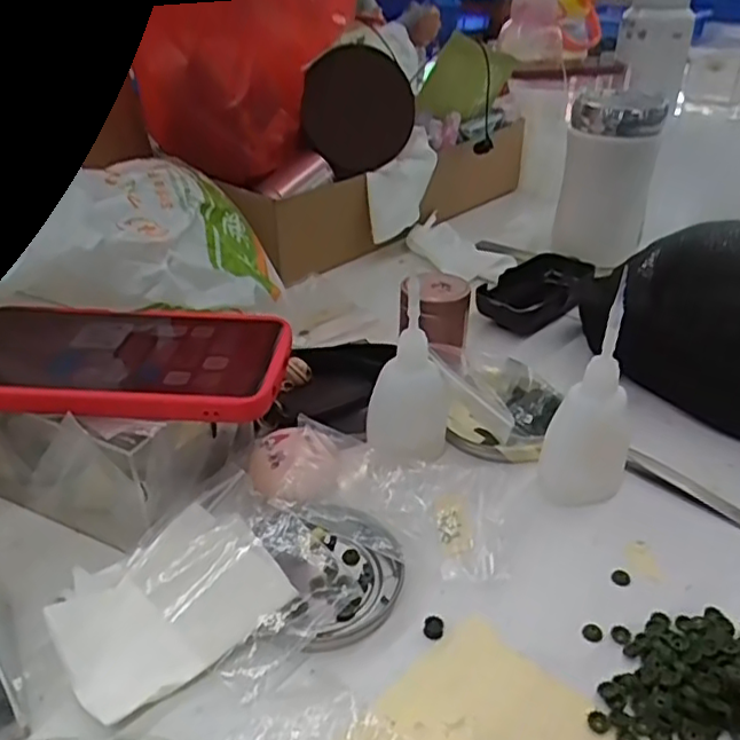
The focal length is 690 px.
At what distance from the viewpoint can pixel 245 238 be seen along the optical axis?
0.463m

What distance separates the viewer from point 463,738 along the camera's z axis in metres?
0.229

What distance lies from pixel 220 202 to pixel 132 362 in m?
0.161

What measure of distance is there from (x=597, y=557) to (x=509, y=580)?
52mm

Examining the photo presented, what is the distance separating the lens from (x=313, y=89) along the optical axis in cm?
62.0

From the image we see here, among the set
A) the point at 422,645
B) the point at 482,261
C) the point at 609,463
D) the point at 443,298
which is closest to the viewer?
the point at 422,645

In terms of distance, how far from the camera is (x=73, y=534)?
1.136ft

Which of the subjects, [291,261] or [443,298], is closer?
[443,298]

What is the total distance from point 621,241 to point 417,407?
0.347 m

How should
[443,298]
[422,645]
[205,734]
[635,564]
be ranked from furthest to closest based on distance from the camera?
[443,298]
[635,564]
[422,645]
[205,734]

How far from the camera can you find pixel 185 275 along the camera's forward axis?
412mm

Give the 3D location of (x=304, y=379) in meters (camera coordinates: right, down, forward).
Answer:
(-0.041, 0.006, 0.432)

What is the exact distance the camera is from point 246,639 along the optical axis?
27.9 centimetres

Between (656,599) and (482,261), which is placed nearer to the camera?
(656,599)

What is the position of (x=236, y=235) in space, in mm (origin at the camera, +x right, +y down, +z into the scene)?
(-88, -89, 458)

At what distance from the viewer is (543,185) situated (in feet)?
2.574

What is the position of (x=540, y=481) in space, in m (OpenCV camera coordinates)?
(0.092, 0.060, 0.374)

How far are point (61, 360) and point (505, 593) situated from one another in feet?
0.768

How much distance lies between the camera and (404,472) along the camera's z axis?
0.372 meters

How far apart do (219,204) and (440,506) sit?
9.47 inches

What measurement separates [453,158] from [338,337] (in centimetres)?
27.9

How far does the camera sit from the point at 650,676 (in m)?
0.273

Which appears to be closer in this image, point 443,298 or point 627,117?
point 443,298
